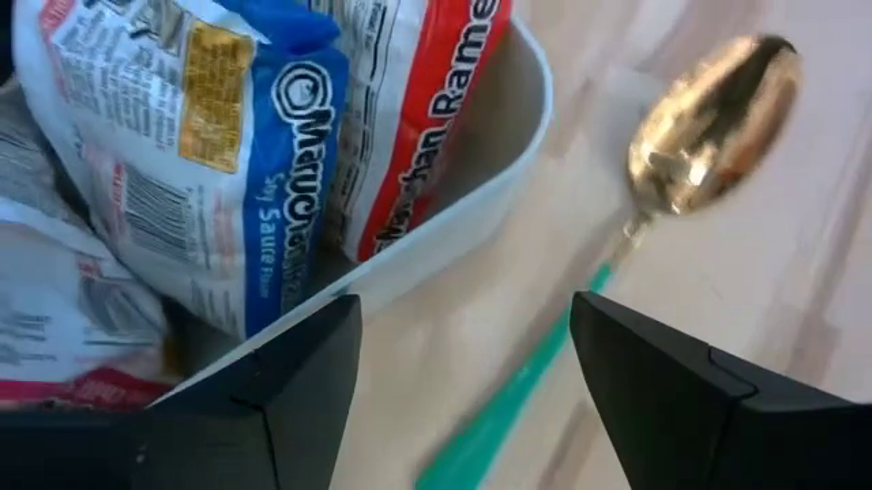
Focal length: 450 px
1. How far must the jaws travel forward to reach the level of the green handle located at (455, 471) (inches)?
The approach depth from the fingertips to the green handle located at (455, 471) is about 0.9 inches.
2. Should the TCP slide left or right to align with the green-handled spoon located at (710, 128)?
Compared with the jaws, the green-handled spoon located at (710, 128) is off to the right.
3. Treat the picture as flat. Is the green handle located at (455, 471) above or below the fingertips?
The green handle located at (455, 471) appears below the fingertips in the picture.
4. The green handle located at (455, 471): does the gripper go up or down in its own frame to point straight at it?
To aim directly at the green handle located at (455, 471), the end effector must shift, in its own frame, down.
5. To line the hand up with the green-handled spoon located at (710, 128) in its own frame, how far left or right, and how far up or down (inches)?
In gripper coordinates, pointing the fingers straight at the green-handled spoon located at (710, 128) calls for a shift of 3.3 inches to the right and 1.5 inches up.
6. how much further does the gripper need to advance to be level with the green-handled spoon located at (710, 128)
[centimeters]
In the pointing direction, the distance still to close between the jaws and the green-handled spoon located at (710, 128) is 5.8 centimeters.
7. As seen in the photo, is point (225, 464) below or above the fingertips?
In the photo, point (225, 464) is below the fingertips.
